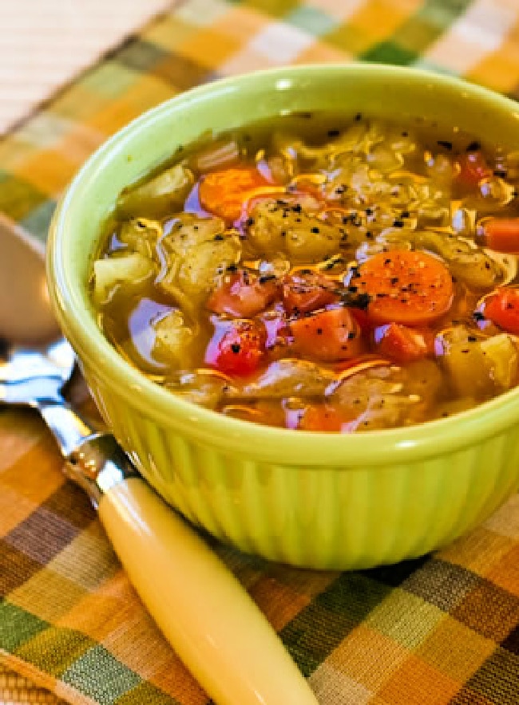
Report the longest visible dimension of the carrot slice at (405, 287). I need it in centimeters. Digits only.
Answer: 2.4
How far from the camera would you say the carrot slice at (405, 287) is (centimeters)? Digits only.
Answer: 36.4
